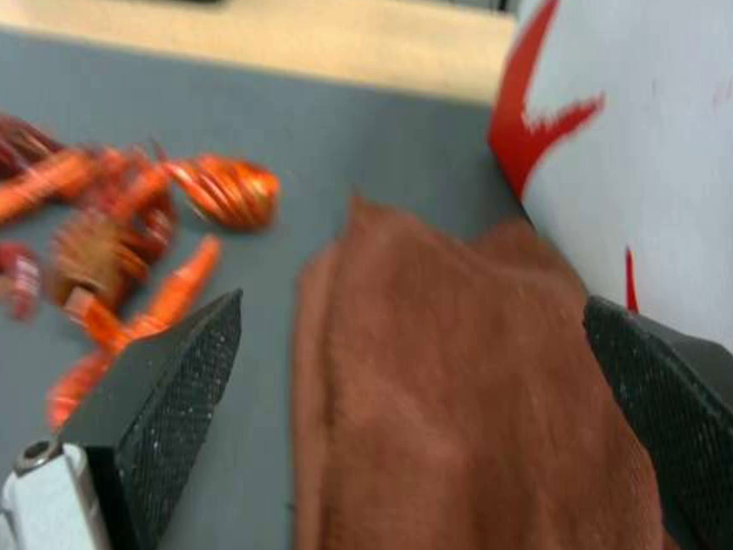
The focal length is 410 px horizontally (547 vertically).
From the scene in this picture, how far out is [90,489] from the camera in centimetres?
6.5

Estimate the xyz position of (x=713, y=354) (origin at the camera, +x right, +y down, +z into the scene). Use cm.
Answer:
(7.4, 1.3, 8.6)

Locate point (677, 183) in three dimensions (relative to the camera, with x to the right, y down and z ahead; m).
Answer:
(0.124, -0.027, 0.162)

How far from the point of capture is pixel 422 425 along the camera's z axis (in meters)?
0.173

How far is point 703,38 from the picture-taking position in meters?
0.147

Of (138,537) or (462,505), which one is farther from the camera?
(462,505)

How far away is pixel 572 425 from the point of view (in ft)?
0.590

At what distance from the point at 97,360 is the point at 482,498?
15.6 centimetres

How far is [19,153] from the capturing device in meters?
0.221

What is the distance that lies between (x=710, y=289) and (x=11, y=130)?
33.1 cm

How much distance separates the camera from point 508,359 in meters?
0.192

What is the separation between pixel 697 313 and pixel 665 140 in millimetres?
54

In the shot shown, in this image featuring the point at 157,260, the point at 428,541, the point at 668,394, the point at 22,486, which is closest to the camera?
the point at 22,486

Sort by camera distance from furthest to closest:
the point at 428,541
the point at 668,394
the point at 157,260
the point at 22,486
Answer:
the point at 157,260 → the point at 428,541 → the point at 668,394 → the point at 22,486

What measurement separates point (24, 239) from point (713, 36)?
30.2cm

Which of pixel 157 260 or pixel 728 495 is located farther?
pixel 157 260

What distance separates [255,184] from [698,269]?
7.79 inches

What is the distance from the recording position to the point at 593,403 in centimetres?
18.3

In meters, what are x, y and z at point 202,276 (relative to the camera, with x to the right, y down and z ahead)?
(-0.078, 0.001, 0.197)

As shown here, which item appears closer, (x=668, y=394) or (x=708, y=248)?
(x=668, y=394)

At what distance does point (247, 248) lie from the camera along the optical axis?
222 mm

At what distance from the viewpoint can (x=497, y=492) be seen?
16.3 centimetres
